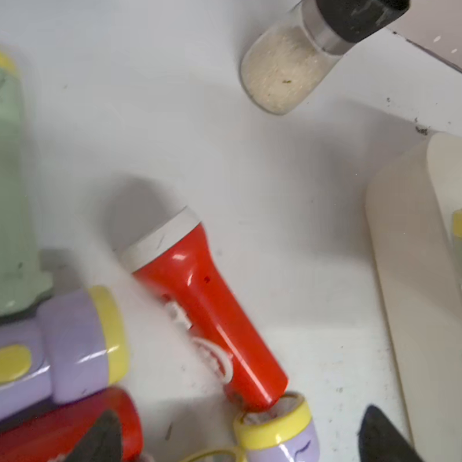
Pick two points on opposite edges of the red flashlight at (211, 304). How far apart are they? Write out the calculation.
Real size: about 11.5 cm
Edges: (152, 231), (283, 393)
Size in pixels = sqrt((283 - 152)^2 + (393 - 231)^2) = 208 px
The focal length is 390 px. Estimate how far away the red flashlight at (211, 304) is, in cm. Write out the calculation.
Distance from the camera = focal length * real size / size in pixels = 390 * 11.5 / 208 = 21.6 cm
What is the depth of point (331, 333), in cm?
30.5
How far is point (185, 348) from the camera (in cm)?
24.0
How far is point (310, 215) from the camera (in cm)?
33.4
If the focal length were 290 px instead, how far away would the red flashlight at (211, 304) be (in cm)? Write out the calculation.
Distance from the camera = focal length * real size / size in pixels = 290 * 11.5 / 208 = 16.0 cm
